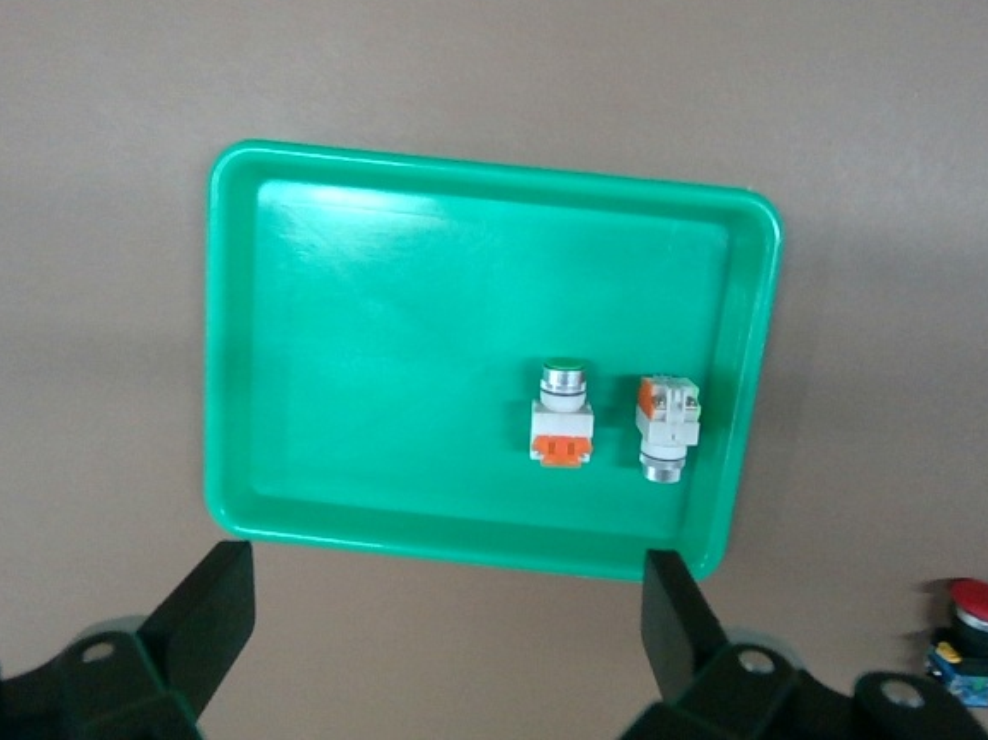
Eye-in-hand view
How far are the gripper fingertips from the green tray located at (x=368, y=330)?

27.7 cm.

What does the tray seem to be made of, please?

It seems to be made of smooth, shiny plastic.

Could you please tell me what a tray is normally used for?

Holding or carrying items

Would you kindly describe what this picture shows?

A green tray holding two small white and orange parts with silver-coloured ends sits on a plain brownish-grey surface, with black gripper fingers at the bottom and a red-topped object partly visible at the lower right.

